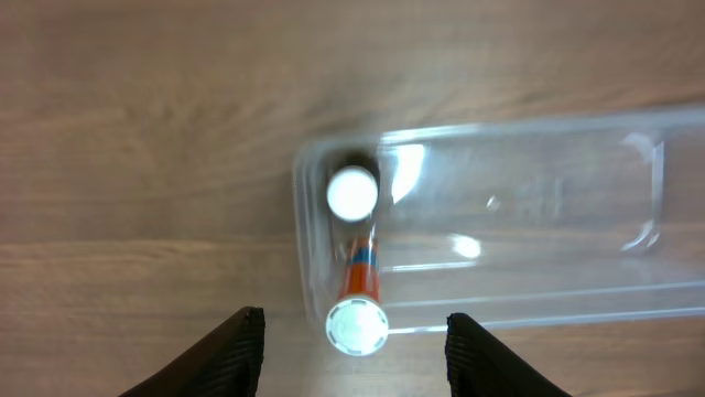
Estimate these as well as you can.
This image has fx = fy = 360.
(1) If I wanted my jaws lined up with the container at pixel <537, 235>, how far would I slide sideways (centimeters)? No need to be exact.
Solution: Best guess: 17 centimeters to the right.
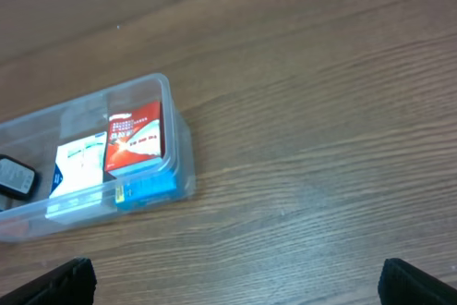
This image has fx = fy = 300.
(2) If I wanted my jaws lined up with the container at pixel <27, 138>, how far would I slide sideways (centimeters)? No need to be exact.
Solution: Best guess: 29 centimeters to the left.
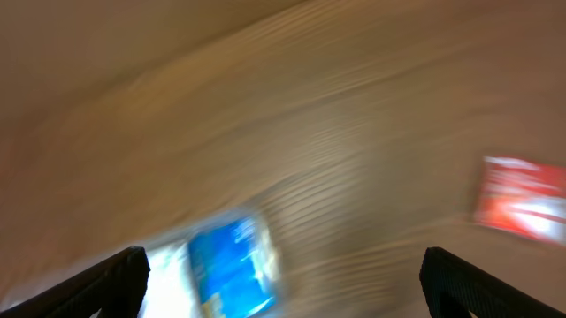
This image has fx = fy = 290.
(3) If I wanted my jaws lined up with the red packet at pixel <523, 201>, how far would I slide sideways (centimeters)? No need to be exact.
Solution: Best guess: 27 centimeters to the right.
